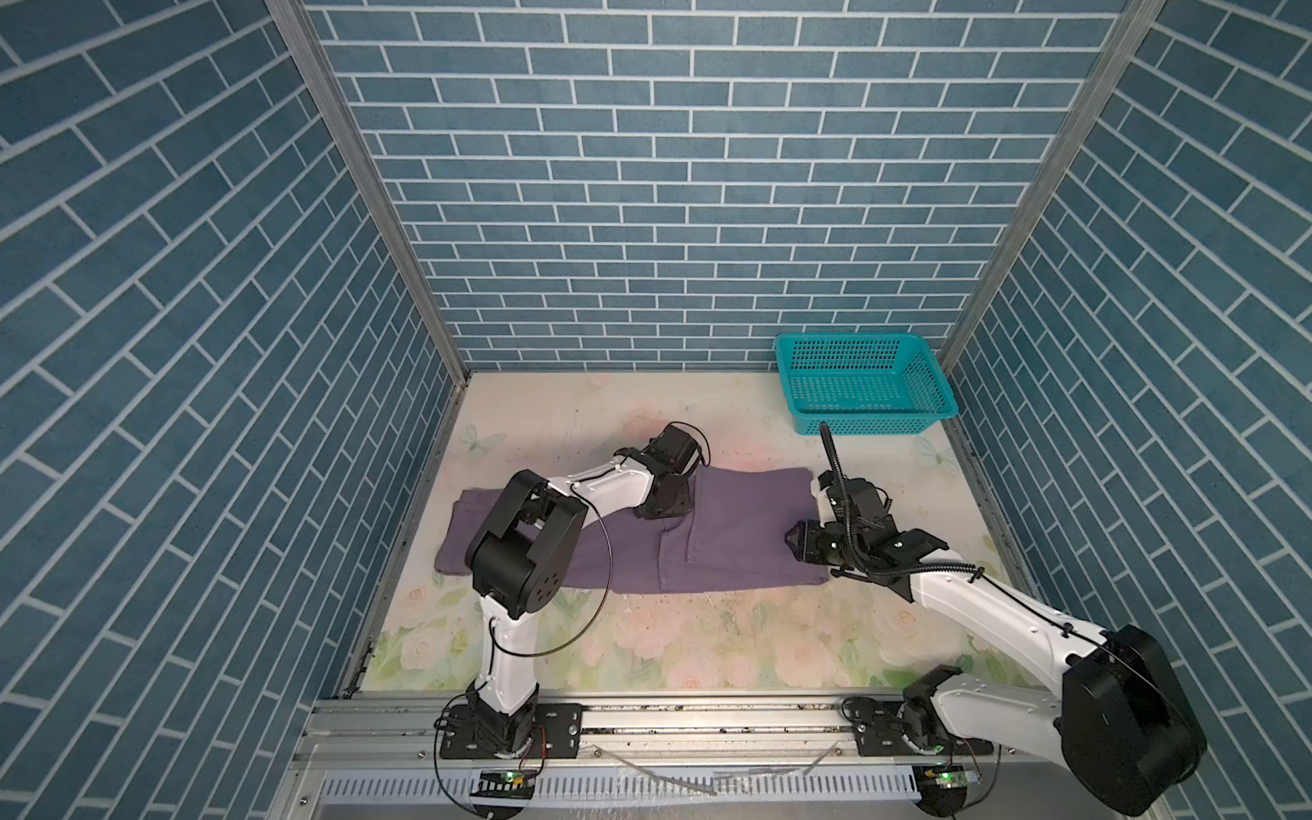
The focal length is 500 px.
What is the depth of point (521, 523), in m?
0.578
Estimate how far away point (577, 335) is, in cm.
119.2
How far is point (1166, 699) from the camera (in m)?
0.426
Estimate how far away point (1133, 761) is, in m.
0.406
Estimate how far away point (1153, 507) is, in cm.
70.9
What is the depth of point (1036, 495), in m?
0.942
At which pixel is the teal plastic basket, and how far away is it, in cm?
(879, 383), 122.5 cm
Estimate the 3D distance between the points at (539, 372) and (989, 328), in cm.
104.3
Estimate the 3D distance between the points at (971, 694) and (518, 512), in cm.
57.6
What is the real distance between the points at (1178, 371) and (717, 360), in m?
0.820
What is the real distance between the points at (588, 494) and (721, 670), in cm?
42.9
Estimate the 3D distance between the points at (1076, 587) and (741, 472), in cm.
60.9
